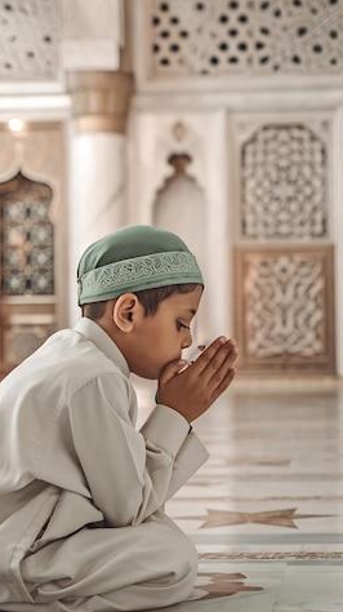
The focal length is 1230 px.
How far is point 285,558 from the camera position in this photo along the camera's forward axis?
2.14 m

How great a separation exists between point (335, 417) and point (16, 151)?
4.17 meters

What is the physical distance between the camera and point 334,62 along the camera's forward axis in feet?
28.8

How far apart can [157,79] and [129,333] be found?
727 cm

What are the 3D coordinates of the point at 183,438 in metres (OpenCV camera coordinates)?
(0.02, 0.19, 1.80)

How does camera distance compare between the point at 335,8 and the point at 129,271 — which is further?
the point at 335,8

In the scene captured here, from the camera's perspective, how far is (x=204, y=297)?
29.2ft

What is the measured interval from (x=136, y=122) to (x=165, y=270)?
23.6ft

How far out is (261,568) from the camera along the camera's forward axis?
6.69 ft

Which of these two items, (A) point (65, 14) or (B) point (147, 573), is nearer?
(B) point (147, 573)

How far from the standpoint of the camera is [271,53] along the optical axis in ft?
29.0

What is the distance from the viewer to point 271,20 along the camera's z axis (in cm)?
884

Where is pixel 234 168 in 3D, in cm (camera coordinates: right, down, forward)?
(45, -99, 884)

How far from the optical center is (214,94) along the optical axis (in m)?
8.79

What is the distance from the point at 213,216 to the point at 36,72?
1664 millimetres

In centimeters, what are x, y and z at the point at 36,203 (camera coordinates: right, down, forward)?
(-100, -76, 912)

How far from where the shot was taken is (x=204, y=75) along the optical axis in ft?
29.0

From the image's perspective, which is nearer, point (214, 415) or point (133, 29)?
point (214, 415)

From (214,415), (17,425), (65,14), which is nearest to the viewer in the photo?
(17,425)

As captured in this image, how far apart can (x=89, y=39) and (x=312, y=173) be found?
1845 mm

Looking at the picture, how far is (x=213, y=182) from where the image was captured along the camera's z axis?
346 inches

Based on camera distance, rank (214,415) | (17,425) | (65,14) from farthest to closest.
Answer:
(65,14)
(214,415)
(17,425)

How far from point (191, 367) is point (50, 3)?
758 cm
